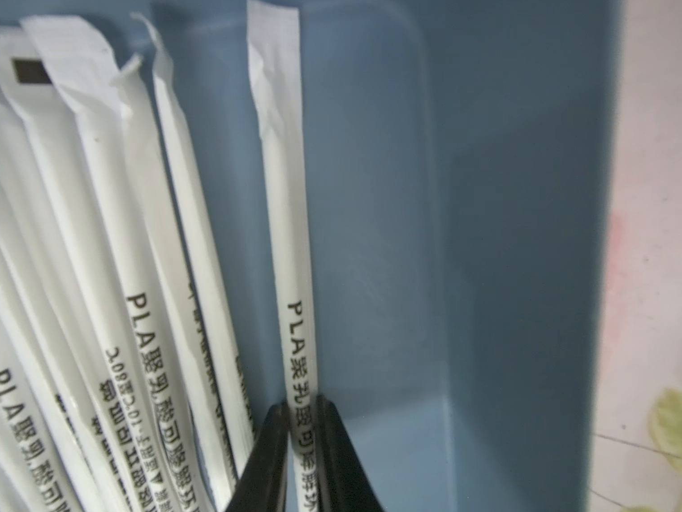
the storage box at pixel x=477, y=265 side relative to gripper (left/right)	right
the storage box at pixel x=477, y=265 forward separation from the jaw tips along the tool axis	0.007 meters
Image vertical correction to aim the fingers at the storage box at pixel x=477, y=265	up
